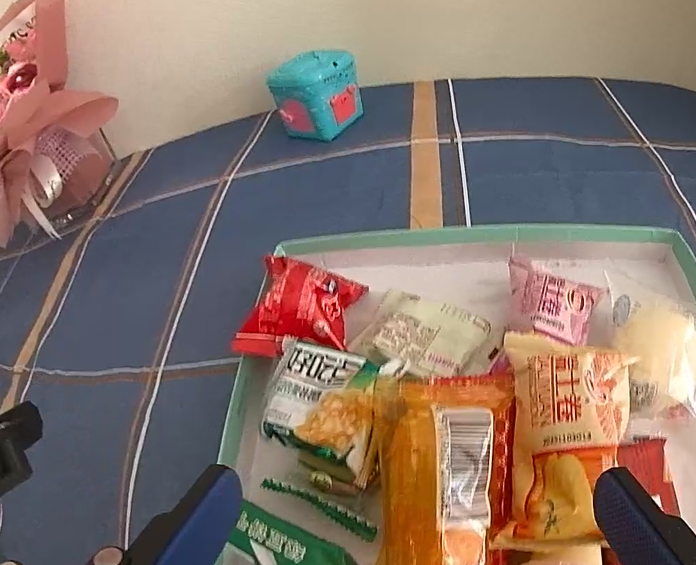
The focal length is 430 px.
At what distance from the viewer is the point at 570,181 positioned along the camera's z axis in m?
0.323

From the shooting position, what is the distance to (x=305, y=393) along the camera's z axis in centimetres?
20.3

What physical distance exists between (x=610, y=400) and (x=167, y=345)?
0.305 m

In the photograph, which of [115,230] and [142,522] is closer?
[142,522]

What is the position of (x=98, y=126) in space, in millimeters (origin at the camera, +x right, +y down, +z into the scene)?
(-289, -186, 405)

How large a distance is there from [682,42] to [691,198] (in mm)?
306

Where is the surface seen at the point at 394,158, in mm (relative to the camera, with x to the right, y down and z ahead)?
(41, -119, 393)

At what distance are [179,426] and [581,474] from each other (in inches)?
9.73

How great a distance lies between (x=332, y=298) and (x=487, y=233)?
0.112m

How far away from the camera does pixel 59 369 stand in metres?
0.340

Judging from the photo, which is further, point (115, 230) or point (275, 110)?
point (275, 110)

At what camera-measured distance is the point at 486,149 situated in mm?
372

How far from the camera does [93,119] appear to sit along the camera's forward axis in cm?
40.1

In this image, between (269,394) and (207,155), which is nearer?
(269,394)

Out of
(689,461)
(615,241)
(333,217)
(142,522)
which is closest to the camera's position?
(689,461)

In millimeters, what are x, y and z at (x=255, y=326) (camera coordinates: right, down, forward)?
(-54, 24, 243)

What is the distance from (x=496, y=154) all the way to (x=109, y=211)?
47.3 centimetres

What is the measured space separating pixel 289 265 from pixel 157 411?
0.146 metres

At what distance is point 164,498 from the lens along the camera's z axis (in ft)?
0.764

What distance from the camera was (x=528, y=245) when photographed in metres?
0.272

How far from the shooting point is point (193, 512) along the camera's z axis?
78 mm

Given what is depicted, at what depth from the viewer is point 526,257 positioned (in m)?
0.277

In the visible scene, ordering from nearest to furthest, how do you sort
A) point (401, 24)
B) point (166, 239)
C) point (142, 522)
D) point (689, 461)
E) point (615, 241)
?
point (689, 461), point (142, 522), point (615, 241), point (166, 239), point (401, 24)
